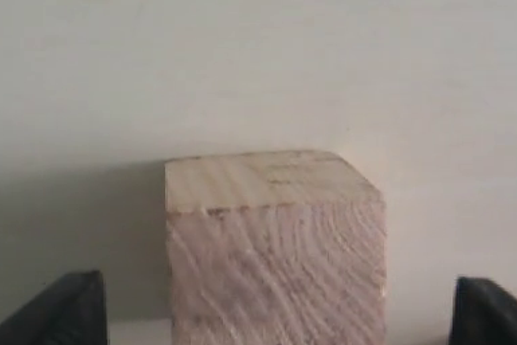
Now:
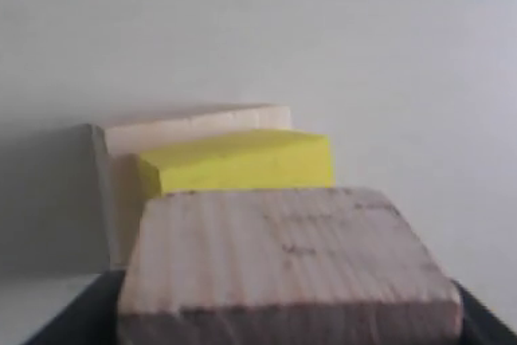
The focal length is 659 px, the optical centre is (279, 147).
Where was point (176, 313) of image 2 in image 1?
moved
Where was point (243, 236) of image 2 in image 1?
moved
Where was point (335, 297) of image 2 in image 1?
moved
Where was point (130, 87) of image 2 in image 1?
[515, 279]
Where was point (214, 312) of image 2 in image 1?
moved
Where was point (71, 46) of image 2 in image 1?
[436, 221]
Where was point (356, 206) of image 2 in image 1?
moved
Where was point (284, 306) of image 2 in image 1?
moved
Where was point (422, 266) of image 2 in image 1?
moved
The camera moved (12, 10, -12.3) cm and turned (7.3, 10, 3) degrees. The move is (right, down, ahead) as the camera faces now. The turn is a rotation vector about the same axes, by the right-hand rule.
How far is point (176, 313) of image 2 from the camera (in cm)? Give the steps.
Match in image 1: it moved, so can't triangulate
Estimated depth ~ 8.8 cm
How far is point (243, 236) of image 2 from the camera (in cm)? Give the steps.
Match in image 1: it moved, so can't triangulate
Estimated depth ~ 11.2 cm
